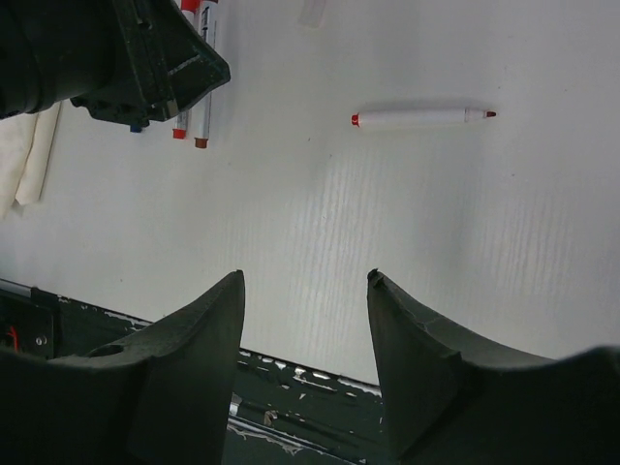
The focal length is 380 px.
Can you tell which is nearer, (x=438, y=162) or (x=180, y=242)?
(x=438, y=162)

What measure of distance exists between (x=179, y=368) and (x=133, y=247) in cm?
31.2

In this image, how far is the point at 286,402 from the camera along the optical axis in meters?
0.301

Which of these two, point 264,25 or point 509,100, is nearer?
point 509,100

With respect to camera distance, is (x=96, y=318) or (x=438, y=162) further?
(x=96, y=318)

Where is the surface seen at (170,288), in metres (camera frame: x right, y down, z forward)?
(-0.125, 0.049, 0.338)

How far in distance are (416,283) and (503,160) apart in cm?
9.4

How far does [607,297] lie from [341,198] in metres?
0.169

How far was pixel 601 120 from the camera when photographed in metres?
0.207

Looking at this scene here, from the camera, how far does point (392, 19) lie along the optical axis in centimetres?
24.4

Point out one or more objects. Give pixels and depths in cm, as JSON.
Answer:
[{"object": "table", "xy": [484, 242], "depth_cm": 23.5}, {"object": "uncapped pen", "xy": [421, 117], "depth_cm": 24.0}]

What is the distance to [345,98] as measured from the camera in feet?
0.857

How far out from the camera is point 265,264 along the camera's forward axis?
298mm

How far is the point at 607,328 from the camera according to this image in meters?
0.214

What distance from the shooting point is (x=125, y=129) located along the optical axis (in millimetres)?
342

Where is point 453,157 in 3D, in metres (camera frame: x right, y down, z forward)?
(0.091, -0.048, 0.238)

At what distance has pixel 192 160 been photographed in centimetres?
31.6

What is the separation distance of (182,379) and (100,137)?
0.351 m
